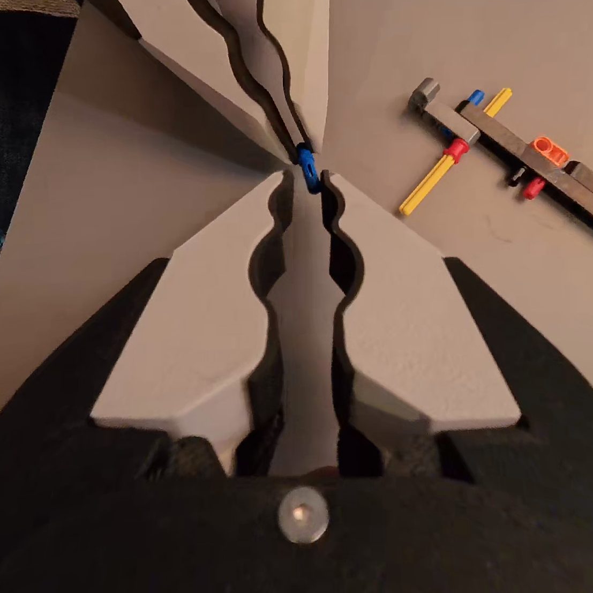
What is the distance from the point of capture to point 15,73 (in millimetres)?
199

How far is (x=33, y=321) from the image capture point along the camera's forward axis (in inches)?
6.37

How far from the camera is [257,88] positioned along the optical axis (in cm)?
13.4

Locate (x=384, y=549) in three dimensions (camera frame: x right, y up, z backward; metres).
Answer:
(0.010, -0.026, -0.053)

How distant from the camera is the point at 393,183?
16.6 centimetres

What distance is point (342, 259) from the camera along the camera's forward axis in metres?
0.103

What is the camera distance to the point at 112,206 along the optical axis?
165 mm

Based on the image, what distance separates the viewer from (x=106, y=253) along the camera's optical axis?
16.4cm

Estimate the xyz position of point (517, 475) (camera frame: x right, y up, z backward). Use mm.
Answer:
(29, -22, -62)

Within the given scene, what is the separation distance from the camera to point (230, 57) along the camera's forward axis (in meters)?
0.122

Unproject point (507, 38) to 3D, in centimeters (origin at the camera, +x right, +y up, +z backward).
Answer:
(9.4, 11.6, -17.1)

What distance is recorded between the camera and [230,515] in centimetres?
5.5
